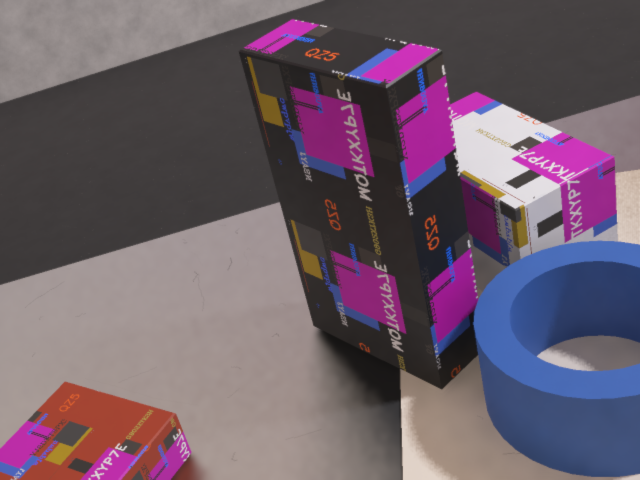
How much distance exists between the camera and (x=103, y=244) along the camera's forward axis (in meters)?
2.195

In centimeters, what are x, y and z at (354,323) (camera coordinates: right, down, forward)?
(1.8, 4.4, 51.9)

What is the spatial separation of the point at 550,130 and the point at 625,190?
9.6cm

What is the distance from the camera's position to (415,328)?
1.571 ft

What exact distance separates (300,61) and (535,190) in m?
0.138

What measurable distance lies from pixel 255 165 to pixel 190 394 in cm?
183.4

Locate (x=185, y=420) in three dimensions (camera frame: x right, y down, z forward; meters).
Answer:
(-0.070, 0.094, 0.515)

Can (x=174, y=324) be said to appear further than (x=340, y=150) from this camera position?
Yes

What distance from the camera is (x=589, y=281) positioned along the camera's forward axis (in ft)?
1.582

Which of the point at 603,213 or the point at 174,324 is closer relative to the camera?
the point at 603,213

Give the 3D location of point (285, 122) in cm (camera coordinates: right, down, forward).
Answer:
(-1.6, -5.5, 46.2)

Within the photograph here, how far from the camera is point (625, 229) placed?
568 mm

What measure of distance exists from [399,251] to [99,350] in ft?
0.711

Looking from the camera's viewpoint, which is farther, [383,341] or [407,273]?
[383,341]

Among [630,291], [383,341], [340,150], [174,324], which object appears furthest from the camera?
[174,324]

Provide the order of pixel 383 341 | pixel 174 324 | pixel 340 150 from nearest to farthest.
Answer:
pixel 340 150 < pixel 383 341 < pixel 174 324

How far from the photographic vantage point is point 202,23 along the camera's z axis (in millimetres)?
3036

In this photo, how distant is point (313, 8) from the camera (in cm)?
307.8

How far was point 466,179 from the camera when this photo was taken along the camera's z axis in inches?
20.02

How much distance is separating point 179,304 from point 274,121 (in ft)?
0.572

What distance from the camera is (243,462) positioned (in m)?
0.482

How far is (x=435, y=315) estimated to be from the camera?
1.538ft

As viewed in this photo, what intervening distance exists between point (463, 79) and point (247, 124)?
0.560 meters
